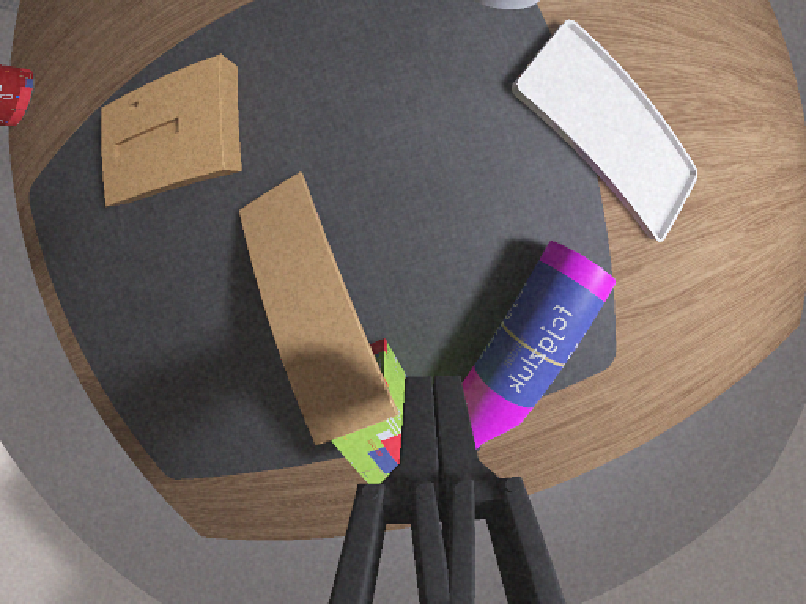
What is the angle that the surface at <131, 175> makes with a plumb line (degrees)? 90
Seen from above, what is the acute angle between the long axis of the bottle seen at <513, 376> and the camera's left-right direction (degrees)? 63
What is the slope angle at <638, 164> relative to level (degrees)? 0
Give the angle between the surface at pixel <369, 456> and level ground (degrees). 0
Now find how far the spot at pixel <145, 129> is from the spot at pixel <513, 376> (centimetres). 28.8
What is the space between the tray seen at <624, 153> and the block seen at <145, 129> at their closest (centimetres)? 18.1
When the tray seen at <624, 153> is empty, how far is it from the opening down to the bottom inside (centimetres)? 0.8
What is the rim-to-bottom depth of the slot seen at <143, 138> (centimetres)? 0.6
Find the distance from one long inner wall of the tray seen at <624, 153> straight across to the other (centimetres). 7.9
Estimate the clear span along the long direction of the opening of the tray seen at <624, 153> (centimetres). 16.5
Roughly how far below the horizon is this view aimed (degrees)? 71
